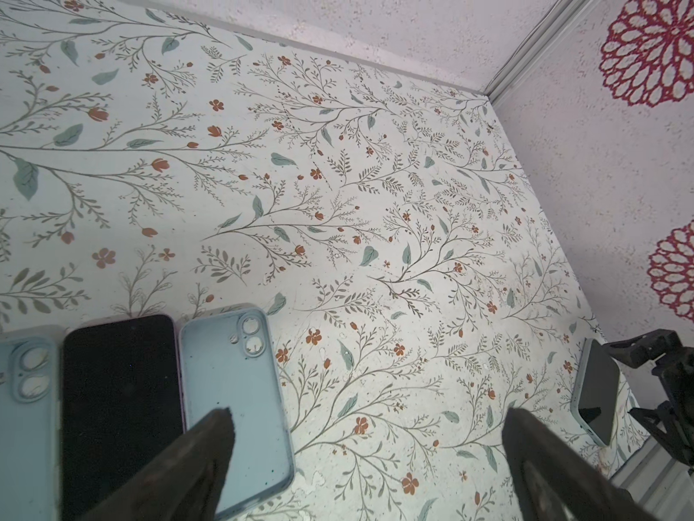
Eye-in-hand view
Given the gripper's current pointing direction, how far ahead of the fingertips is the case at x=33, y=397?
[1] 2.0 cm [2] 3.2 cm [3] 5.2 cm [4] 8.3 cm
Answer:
[4]
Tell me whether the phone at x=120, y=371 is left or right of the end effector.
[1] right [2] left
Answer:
[2]
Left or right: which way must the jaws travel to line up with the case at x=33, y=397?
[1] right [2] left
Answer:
[2]
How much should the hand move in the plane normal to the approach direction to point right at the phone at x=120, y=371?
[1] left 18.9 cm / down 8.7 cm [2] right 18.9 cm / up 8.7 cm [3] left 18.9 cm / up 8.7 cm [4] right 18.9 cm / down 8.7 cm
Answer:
[1]
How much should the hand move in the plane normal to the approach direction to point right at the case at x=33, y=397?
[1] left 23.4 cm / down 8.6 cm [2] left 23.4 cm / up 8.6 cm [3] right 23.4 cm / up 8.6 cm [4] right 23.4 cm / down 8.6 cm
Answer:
[1]
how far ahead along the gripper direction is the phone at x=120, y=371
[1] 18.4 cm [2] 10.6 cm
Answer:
[2]
